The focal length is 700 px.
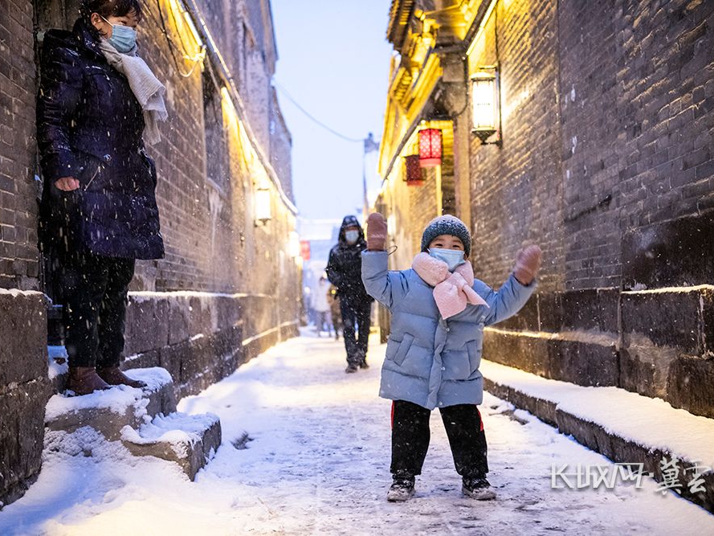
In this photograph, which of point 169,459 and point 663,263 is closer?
point 169,459

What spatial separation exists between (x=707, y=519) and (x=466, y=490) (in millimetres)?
1045

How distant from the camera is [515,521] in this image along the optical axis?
2.97 m

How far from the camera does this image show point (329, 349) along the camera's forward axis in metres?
14.7

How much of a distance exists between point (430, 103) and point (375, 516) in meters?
9.93

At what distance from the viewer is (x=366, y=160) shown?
3460cm

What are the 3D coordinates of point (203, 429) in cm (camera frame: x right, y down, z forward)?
(-89, 94, 406)

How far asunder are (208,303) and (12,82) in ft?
16.5

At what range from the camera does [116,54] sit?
365cm

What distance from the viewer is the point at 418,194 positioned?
1592cm

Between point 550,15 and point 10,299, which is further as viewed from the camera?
point 550,15

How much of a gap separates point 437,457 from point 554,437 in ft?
2.69

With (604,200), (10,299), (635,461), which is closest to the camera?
(10,299)

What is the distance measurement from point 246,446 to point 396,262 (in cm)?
1539

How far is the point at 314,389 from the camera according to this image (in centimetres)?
767

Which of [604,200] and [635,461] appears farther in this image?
[604,200]

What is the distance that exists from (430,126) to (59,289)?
10.0 m

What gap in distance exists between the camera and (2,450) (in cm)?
278

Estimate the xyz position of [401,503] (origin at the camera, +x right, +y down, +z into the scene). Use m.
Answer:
(0.21, 1.11, 3.30)

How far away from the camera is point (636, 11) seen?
492 centimetres

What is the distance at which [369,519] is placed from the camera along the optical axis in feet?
9.99

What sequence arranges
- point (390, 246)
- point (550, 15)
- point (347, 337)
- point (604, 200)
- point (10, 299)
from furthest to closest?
point (390, 246) > point (347, 337) > point (550, 15) > point (604, 200) > point (10, 299)

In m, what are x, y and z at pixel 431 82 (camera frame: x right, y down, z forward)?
(1.35, -3.36, 12.67)
